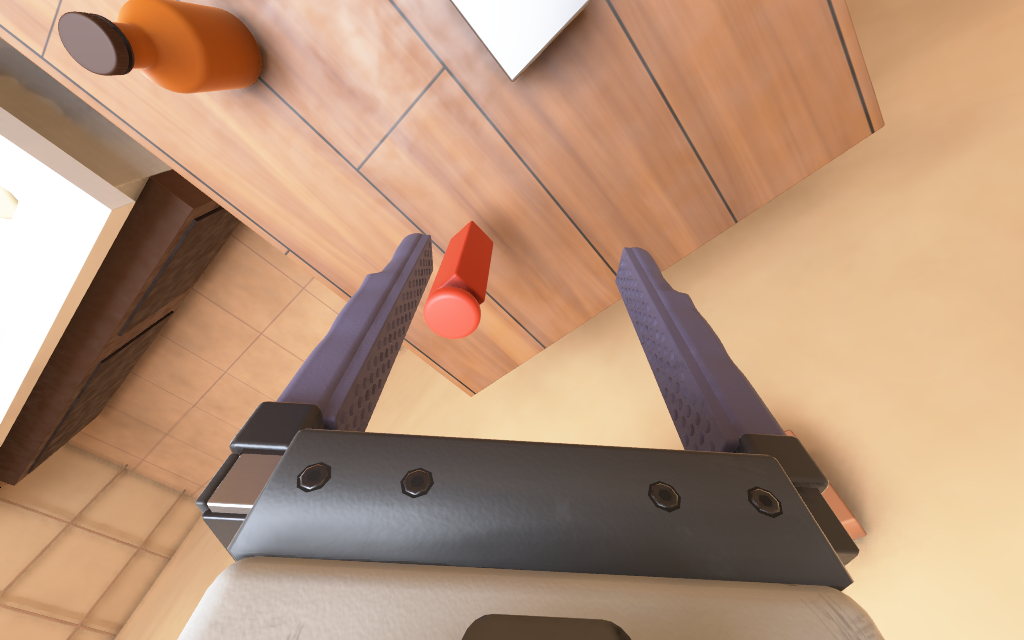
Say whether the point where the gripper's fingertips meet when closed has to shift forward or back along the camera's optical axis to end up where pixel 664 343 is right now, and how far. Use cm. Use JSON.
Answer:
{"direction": "back", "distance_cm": 5.2}

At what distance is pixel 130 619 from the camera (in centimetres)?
166.6

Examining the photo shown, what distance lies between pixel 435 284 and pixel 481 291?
3.2 cm

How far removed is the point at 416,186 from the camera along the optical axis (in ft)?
1.18

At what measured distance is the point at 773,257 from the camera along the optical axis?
0.51 metres

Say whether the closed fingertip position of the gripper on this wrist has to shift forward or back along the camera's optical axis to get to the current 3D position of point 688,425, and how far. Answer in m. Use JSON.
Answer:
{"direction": "back", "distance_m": 0.071}

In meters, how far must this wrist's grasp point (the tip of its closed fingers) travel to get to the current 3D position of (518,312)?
0.27

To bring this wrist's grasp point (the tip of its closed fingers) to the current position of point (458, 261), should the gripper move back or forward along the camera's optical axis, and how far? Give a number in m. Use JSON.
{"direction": "forward", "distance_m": 0.092}

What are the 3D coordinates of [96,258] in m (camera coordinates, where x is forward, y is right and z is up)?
(0.717, -0.783, 0.116)

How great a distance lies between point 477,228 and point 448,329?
0.385ft

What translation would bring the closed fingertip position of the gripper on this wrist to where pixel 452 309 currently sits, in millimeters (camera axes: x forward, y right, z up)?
(65, -42, -20)

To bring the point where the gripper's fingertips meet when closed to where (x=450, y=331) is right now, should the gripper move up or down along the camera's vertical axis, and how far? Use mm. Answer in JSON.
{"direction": "down", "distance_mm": 34}

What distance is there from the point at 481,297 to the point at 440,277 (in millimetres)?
34

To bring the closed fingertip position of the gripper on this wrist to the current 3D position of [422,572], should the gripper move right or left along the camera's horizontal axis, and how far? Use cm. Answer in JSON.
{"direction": "left", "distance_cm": 1.7}

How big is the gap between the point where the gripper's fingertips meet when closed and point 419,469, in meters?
0.12

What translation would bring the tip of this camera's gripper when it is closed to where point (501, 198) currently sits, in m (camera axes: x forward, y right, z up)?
(0.198, -0.016, 0.089)

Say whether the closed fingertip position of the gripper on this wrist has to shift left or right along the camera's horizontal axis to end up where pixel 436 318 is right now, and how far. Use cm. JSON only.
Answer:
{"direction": "left", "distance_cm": 5.3}

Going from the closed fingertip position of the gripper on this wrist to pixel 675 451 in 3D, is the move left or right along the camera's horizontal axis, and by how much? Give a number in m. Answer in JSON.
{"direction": "right", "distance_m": 0.021}

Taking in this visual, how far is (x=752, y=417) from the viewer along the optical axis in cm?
8.4

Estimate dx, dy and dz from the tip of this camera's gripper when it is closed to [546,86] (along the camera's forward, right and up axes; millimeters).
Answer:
(146, 22, 165)
